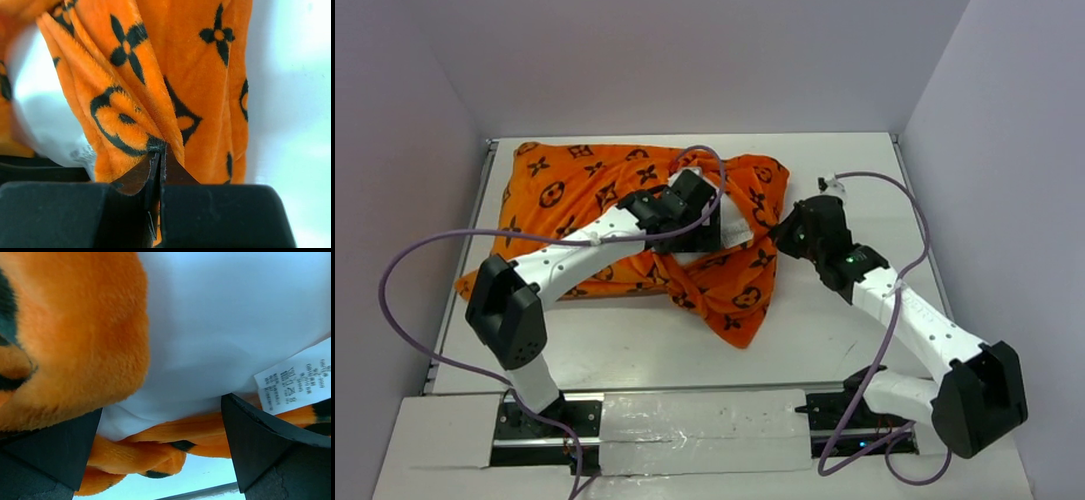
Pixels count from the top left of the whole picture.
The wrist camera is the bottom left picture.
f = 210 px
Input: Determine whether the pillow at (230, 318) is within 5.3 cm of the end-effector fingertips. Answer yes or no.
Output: no
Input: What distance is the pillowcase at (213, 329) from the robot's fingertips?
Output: The distance from the fingertips to the pillowcase at (213, 329) is 6.4 cm.
